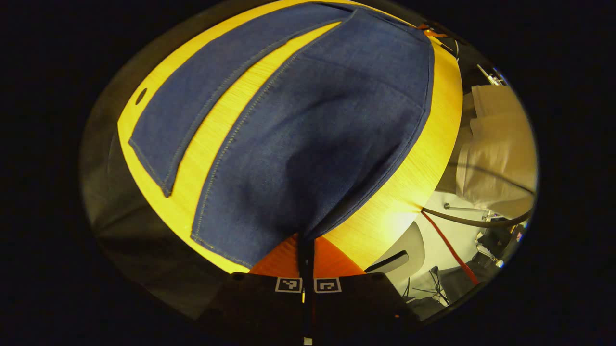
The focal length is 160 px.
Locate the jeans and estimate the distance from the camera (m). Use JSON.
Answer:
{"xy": [308, 129], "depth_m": 0.178}

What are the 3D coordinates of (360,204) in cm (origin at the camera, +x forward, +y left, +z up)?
(17.1, -6.3, -4.0)

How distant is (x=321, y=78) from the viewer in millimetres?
171

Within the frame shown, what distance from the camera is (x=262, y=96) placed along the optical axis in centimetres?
18.0

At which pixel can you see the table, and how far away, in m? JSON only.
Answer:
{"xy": [413, 178], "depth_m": 0.180}

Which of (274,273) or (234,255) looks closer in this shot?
(274,273)

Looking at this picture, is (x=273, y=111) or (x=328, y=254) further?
(x=273, y=111)

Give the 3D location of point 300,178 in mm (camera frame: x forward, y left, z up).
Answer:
(183, 9, -4)

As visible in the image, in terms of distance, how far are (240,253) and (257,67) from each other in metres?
0.338

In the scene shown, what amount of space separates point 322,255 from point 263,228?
4.48 inches

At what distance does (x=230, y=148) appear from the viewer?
0.616 feet

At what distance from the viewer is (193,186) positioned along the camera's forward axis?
0.198 meters

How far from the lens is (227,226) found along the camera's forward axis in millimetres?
196

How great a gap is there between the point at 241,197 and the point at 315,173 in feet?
0.346

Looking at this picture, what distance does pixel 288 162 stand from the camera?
7.29 inches

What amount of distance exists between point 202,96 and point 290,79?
0.485ft

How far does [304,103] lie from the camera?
0.177 meters

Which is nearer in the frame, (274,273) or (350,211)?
(274,273)

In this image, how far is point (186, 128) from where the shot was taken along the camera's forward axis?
0.180m
